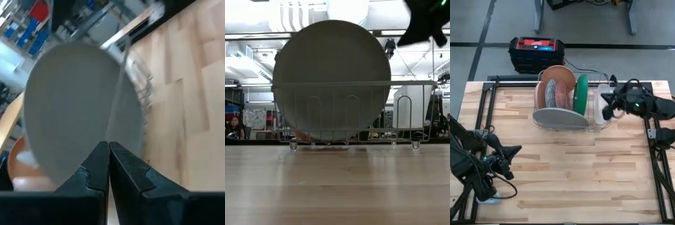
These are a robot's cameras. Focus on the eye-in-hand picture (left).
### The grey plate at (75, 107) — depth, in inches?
13.3 in

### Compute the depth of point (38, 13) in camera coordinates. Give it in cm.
261.4 cm

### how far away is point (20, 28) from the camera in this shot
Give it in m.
4.161 m

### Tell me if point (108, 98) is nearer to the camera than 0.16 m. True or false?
false

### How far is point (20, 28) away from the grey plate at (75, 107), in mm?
4643 mm

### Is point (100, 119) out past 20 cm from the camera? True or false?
true

